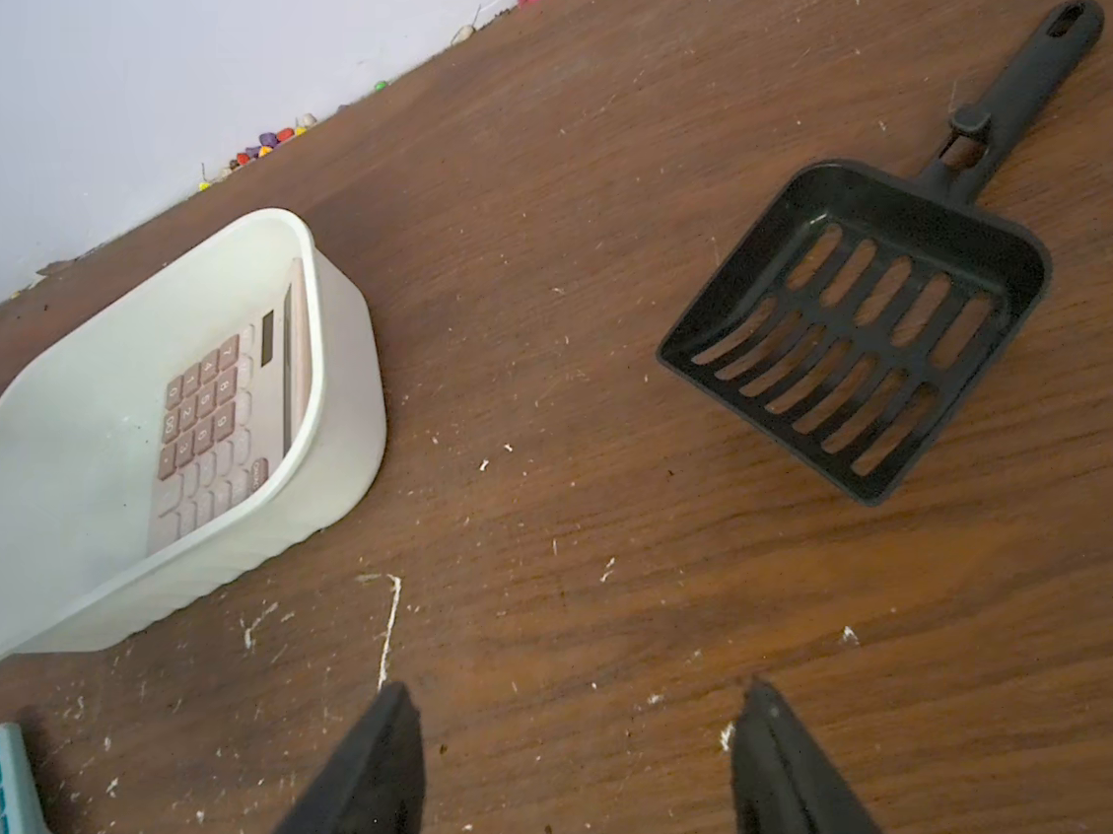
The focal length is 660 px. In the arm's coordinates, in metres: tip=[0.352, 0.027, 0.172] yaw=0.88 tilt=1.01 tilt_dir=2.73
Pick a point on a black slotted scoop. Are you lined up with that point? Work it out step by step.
Black slotted scoop: at (861, 326)
Where the gripper would land, going straight down: (765, 732)
Error right in the picture ≈ 0.056 m
Error up in the picture ≈ 0.133 m
Picture right, in the arm's axes = (cos(yaw), sin(yaw)) = (cos(0.88), sin(0.88)) = (0.637, 0.771)
Picture up, in the arm's axes = (-sin(yaw), cos(yaw)) = (-0.771, 0.637)
Move = error right × picture right + error up × picture up = 0.056 × (0.637, 0.771) + 0.133 × (-0.771, 0.637) = (-0.067, 0.128) m
New position = tip + move = (0.352, 0.027) + (-0.067, 0.128) = (0.285, 0.155) m
Length of the move = √((-0.067)² + 0.128²) = 0.144 m
Lined up (within 0.02 m)? 0.144 ≥ 0.02, so no
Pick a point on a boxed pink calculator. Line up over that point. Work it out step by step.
Boxed pink calculator: at (222, 409)
Where the gripper would land, going straight down: (765, 732)
Error right in the picture ≈ -0.273 m
Error up in the picture ≈ 0.144 m
Picture right, in the arm's axes = (cos(yaw), sin(yaw)) = (cos(0.88), sin(0.88)) = (0.637, 0.771)
Picture up, in the arm's axes = (-sin(yaw), cos(yaw)) = (-0.771, 0.637)
Move = error right × picture right + error up × picture up = -0.273 × (0.637, 0.771) + 0.144 × (-0.771, 0.637) = (-0.285, -0.119) m
New position = tip + move = (0.352, 0.027) + (-0.285, -0.119) = (0.067, -0.092) m
Length of the move = √((-0.285)² + (-0.119)²) = 0.309 m
Lined up to begin with (within 0.02 m)? 0.309 ≥ 0.02, so no
